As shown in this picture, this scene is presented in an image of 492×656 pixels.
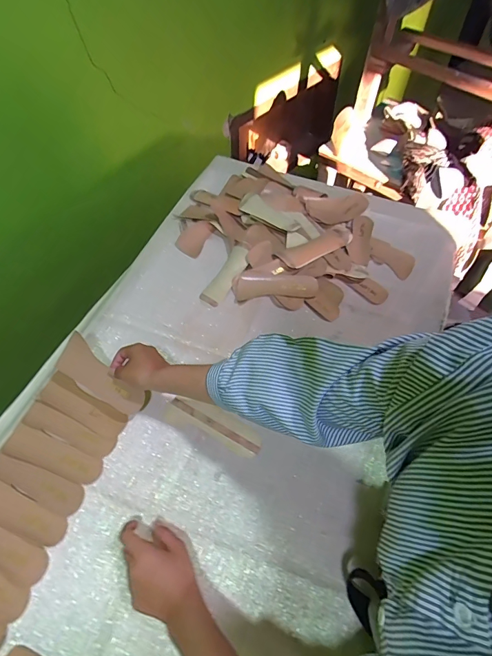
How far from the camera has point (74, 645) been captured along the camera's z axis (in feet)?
1.513

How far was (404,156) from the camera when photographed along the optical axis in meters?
1.091

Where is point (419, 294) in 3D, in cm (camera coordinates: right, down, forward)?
(32.9, -6.4, 72.8)

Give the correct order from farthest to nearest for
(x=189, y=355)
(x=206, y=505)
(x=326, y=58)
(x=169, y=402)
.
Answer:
(x=326, y=58), (x=189, y=355), (x=169, y=402), (x=206, y=505)

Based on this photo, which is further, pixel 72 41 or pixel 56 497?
pixel 72 41

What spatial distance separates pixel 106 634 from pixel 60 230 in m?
0.886

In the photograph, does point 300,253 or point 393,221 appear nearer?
point 300,253

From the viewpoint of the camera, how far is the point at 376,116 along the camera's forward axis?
4.064ft

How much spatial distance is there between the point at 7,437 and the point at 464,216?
3.596ft

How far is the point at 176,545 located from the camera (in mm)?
482

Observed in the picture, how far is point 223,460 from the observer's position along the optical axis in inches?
22.69

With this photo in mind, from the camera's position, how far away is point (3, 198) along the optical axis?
32.79 inches

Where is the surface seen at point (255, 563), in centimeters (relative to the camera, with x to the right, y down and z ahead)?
(1.3, 30.3, 50.7)

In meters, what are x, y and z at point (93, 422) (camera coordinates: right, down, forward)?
(-0.235, 0.145, 0.606)

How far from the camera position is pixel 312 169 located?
1.753 metres

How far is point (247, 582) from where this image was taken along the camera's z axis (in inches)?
19.45

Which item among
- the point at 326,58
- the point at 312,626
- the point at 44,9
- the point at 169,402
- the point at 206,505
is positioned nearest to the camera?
the point at 312,626

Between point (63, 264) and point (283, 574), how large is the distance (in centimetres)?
95.1

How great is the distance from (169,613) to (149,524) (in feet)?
0.374

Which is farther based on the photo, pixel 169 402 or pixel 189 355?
pixel 189 355

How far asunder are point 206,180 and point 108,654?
904 millimetres

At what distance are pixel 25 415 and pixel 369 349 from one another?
52.3cm

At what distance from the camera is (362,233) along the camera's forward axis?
2.619ft
